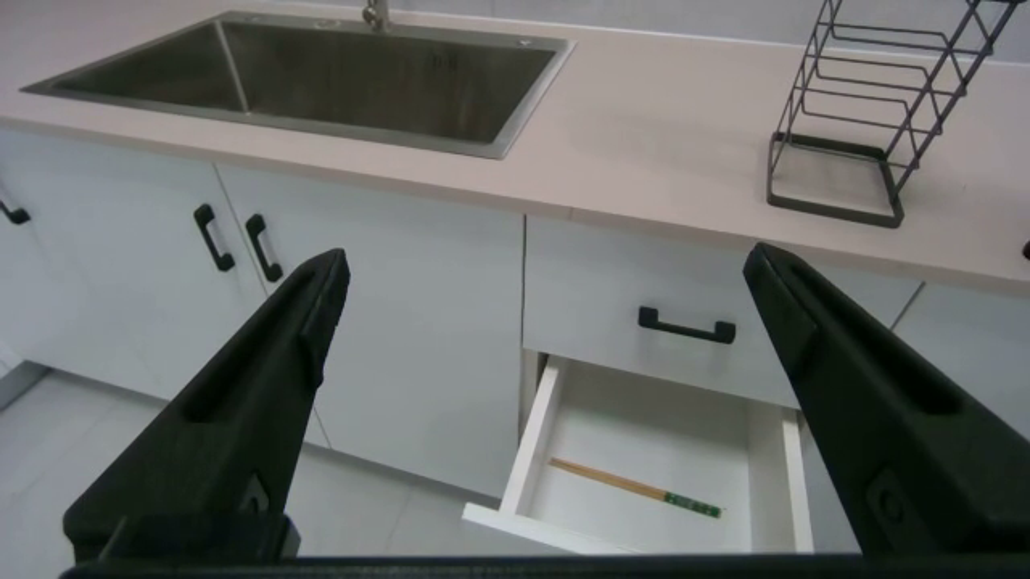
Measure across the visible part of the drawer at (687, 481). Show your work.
Actual size ~ 32.5 cm
Edge pixels: (520, 445), (806, 508)
Apparent size = sqrt((806 - 520)**2 + (508 - 445)**2) = 293 px
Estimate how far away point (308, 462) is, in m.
1.11
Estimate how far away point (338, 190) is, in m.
0.59
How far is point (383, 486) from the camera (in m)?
1.07
